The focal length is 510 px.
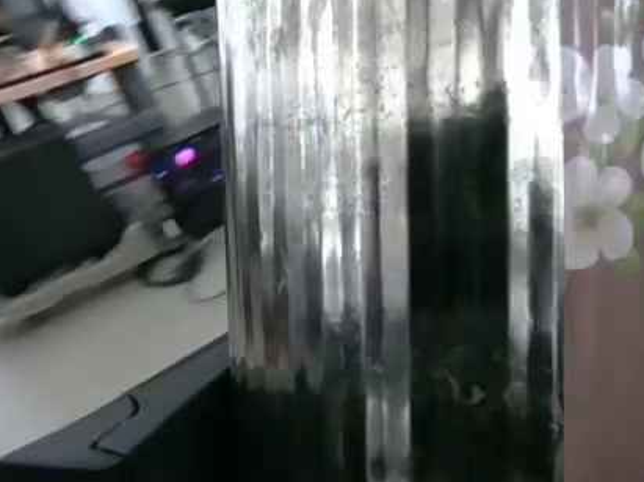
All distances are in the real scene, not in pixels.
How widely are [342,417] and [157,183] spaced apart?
259.8 centimetres

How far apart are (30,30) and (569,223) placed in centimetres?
287.9

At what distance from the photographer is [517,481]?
0.195ft

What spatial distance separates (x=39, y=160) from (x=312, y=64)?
232.0 cm

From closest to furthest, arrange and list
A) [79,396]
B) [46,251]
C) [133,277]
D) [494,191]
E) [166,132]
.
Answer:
[494,191], [79,396], [46,251], [133,277], [166,132]

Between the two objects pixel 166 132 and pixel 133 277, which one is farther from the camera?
pixel 166 132

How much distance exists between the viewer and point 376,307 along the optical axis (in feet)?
0.208

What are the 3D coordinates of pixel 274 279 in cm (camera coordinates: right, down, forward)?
(-0.6, 0.5, 7.1)

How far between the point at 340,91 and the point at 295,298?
0.090 ft

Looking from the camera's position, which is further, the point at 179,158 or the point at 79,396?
the point at 179,158

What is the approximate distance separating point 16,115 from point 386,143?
259.5 cm

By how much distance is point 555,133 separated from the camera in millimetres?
56

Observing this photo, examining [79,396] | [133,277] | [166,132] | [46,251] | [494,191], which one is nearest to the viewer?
[494,191]

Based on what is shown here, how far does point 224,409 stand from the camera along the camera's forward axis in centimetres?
8.5

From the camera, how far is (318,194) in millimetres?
66

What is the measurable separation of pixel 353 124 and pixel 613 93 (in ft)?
0.103

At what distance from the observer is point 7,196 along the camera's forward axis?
2.062 m

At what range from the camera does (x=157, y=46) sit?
3.317 meters

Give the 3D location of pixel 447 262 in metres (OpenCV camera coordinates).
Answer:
(0.015, 0.003, 0.060)

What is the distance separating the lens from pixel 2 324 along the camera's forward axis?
7.335 feet

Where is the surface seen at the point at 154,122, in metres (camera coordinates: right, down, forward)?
(-0.848, -0.606, 2.763)

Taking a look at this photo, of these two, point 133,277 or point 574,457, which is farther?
point 133,277

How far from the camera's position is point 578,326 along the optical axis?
0.058 meters
